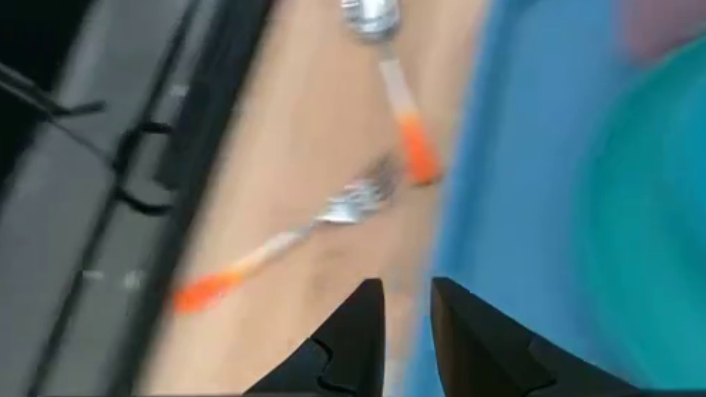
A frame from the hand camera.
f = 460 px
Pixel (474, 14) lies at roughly 36.4 cm from the camera.
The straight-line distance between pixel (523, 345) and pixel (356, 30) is 36.9 cm.
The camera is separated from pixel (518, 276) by 27.5 cm.
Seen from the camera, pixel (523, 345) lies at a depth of 7.0 cm.
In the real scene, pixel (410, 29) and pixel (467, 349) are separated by 34.6 cm, point to point.
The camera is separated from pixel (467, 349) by 7.7 cm.
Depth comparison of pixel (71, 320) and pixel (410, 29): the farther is pixel (71, 320).
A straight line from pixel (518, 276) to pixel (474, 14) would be 21.1 cm long.
